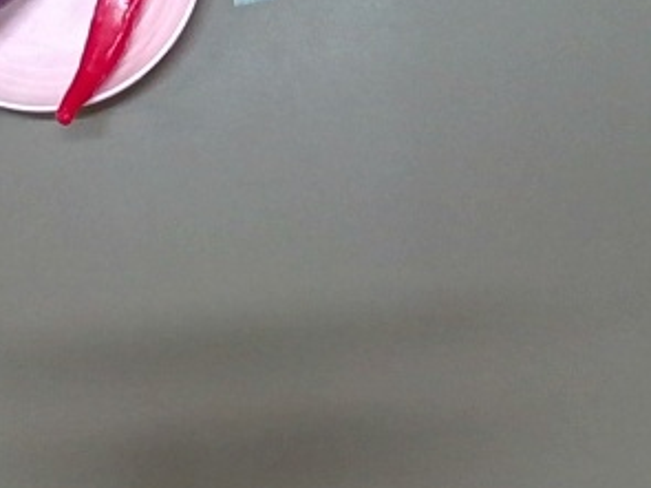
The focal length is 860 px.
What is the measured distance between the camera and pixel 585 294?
0.562 meters

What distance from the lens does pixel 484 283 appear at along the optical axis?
0.556m

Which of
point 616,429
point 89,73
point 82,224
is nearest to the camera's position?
point 89,73

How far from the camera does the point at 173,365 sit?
21.46 inches

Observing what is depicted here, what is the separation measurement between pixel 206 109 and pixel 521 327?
244mm

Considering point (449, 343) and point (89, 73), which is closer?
point (89, 73)

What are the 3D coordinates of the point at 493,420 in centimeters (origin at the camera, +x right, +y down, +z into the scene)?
(10.8, 11.5, 56.6)

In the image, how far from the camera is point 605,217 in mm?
557

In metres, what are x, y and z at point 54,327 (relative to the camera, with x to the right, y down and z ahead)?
(-0.175, 0.054, 0.536)

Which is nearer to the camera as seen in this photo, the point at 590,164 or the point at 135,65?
the point at 135,65

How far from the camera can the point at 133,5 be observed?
0.497m

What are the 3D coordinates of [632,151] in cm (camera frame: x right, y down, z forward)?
(18.8, -5.7, 55.4)

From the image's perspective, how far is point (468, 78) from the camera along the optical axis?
541 mm

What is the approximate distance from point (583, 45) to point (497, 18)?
55mm

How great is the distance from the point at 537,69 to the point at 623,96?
0.183 feet

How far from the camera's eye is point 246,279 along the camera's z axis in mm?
543

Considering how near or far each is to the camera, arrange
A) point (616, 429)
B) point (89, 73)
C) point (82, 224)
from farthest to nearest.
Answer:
point (616, 429)
point (82, 224)
point (89, 73)

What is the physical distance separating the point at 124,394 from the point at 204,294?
84 mm

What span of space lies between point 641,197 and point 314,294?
0.213m

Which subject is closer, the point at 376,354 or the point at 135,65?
the point at 135,65

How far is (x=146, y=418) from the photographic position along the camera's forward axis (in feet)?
1.796

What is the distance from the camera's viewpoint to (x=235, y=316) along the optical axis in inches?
21.46

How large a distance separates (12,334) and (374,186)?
25.0 cm
